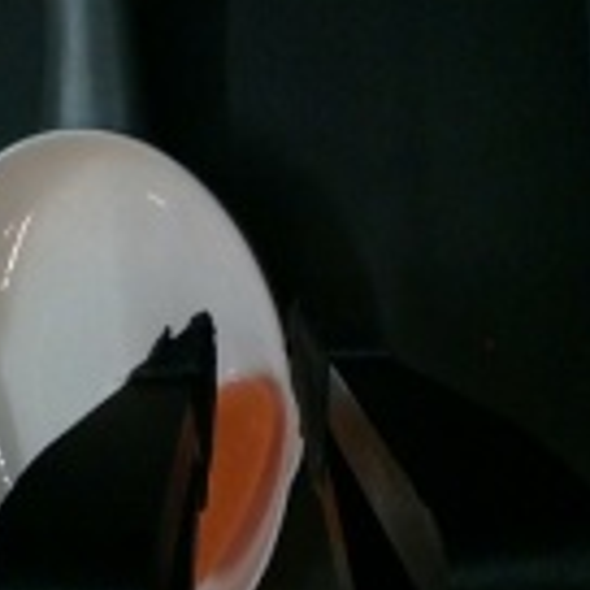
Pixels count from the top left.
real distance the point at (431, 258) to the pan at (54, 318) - 109 millimeters
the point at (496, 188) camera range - 190 millimeters
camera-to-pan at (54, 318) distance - 195 millimeters
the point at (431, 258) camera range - 193 millimeters
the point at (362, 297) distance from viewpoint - 197 millimeters
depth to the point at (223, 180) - 202 millimeters
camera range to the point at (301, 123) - 197 millimeters
